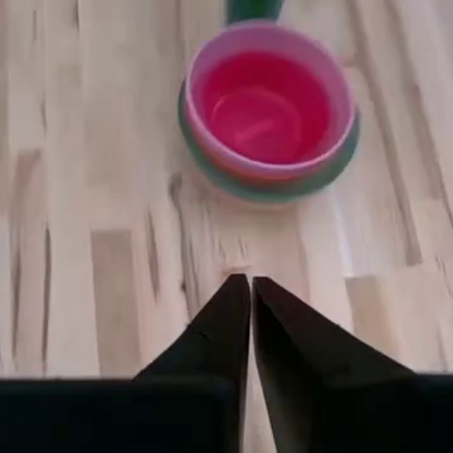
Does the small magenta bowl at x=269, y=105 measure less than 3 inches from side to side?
no
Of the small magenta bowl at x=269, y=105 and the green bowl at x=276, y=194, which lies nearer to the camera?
the green bowl
